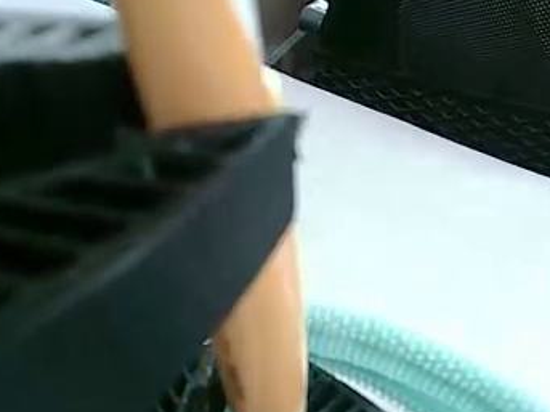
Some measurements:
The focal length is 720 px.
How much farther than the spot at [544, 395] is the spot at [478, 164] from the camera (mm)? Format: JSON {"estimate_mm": 75}
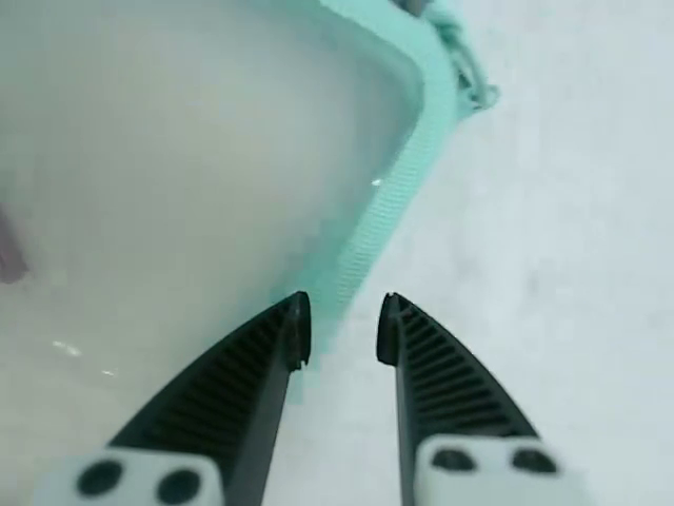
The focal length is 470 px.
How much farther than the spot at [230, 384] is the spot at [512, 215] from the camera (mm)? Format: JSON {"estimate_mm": 65}
